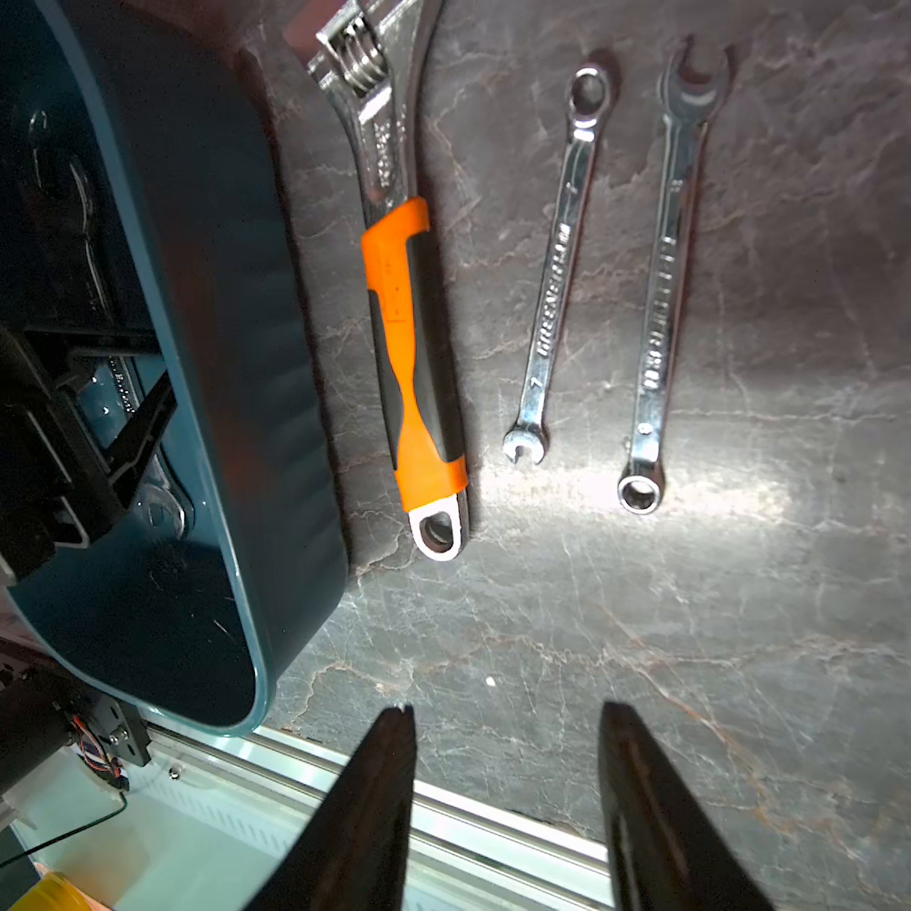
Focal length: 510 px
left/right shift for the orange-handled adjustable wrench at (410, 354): Left by 3.1 centimeters.
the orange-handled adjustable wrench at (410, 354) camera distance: 17.0 centimeters.
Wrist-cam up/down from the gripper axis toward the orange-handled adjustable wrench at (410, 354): Up.
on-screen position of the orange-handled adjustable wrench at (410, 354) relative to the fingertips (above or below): Above.
